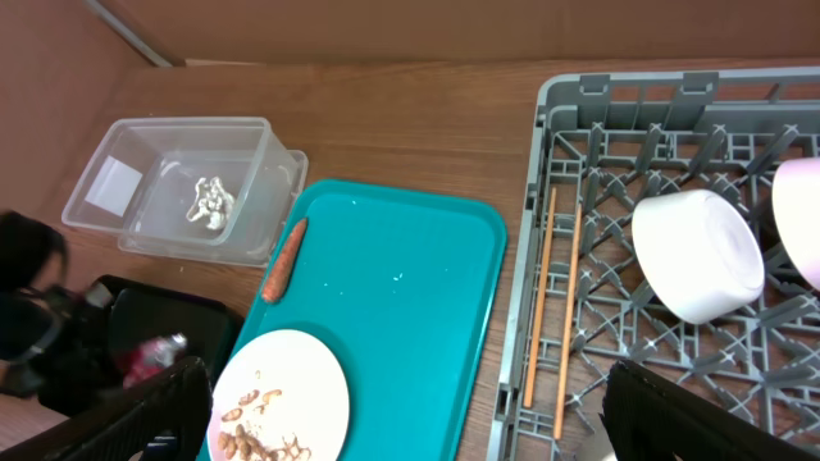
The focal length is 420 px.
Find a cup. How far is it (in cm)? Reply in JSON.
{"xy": [696, 243], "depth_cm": 32.6}
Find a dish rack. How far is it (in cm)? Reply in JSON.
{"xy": [745, 356], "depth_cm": 36.7}
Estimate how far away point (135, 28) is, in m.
0.834
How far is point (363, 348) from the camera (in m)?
0.492
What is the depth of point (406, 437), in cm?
43.9
